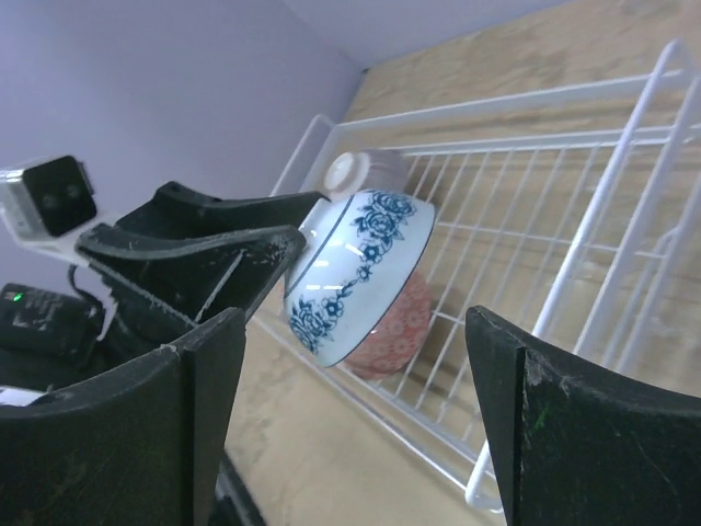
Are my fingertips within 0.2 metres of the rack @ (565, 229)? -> No.
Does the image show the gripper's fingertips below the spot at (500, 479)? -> No.
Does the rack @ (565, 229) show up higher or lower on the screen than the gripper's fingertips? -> Higher.
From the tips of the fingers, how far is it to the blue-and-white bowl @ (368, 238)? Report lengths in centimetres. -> 7 centimetres.
